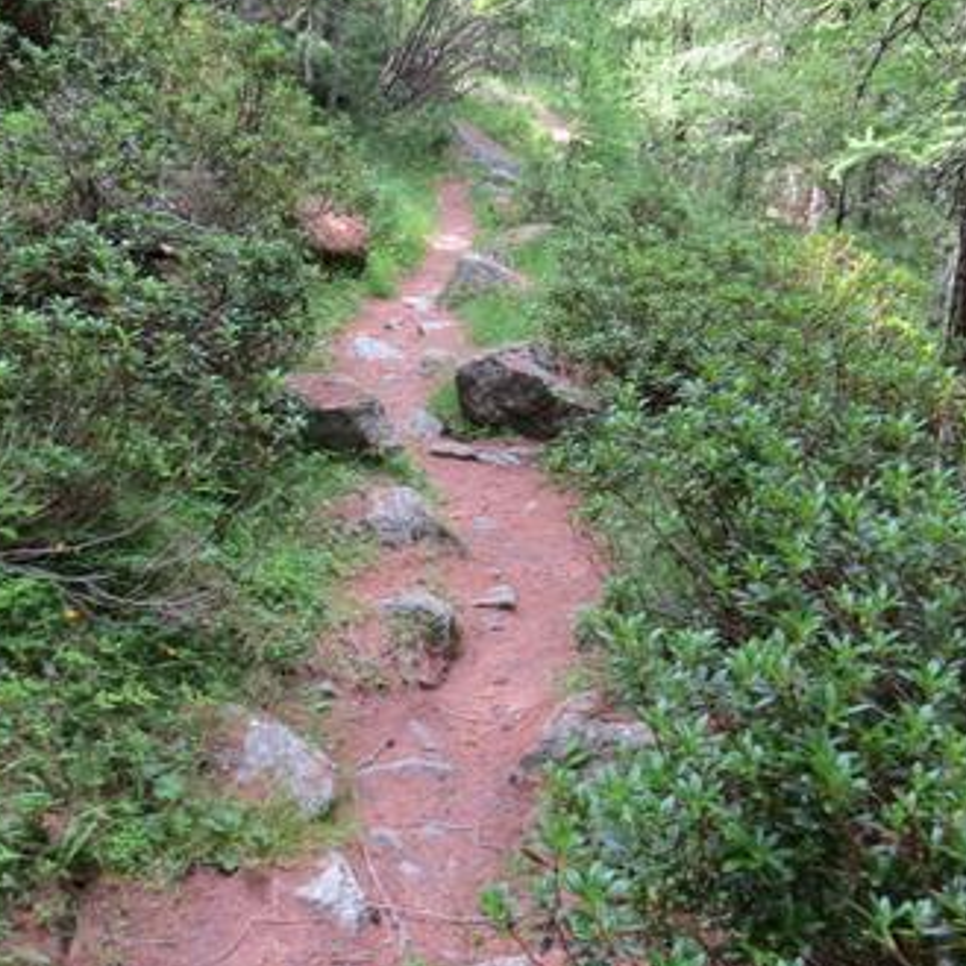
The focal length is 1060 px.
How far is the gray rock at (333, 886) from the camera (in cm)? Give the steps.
Edge pixels: (310, 874), (370, 920)
Actual size ≈ 24.9 cm
Apparent size = sqrt((370 - 310)^2 + (920 - 874)^2) = 76 px
Distance from the camera = focal length * actual size / apparent size = 1060 * 24.9 / 76 = 347.3 cm
